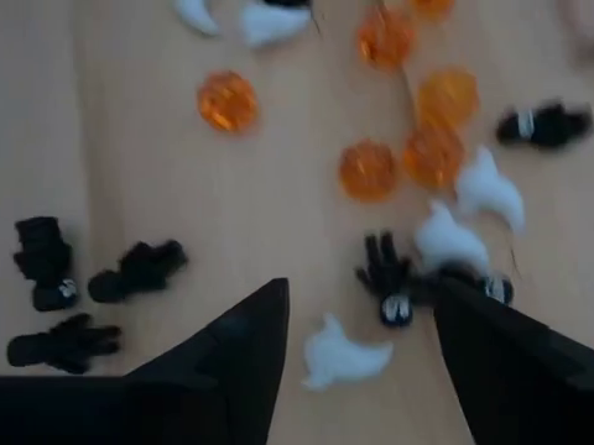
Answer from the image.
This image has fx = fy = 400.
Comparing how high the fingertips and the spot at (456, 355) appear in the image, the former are higher.
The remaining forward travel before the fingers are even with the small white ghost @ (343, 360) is 1.7 cm.
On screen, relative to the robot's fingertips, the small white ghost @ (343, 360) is lower.
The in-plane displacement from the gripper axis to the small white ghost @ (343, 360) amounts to 0.4 cm to the left and 3.6 cm down.
